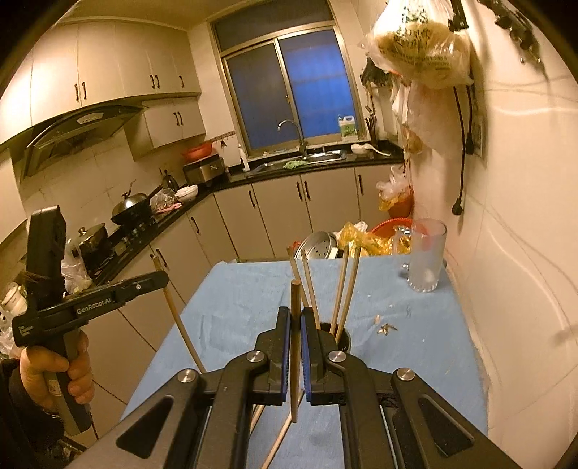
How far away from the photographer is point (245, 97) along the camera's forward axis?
1.694 m

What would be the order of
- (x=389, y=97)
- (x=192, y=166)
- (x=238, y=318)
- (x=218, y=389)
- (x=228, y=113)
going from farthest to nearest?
(x=228, y=113), (x=192, y=166), (x=389, y=97), (x=238, y=318), (x=218, y=389)

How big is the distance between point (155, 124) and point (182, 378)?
1867 mm

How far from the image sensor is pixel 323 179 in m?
1.405

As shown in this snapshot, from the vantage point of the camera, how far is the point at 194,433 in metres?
0.049

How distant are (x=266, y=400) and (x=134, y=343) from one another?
48.44 inches

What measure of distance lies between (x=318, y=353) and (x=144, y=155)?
2.027 meters

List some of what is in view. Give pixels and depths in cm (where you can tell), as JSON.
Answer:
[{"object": "table", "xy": [249, 289], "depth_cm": 58.7}, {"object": "clear glass mug", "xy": [426, 256]}]

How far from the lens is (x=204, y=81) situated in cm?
153.0

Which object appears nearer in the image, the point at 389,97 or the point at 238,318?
the point at 238,318

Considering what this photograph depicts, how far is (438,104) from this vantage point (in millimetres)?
400

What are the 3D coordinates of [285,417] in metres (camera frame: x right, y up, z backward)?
(-0.011, -0.265, -0.292)

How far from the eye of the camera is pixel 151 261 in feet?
3.490

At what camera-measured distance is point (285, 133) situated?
6.088 feet

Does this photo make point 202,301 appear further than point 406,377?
Yes

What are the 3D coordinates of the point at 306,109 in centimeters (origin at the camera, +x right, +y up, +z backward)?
(12.8, 130.1, -167.7)

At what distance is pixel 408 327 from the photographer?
0.381 m

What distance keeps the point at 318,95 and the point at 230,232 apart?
145.4cm
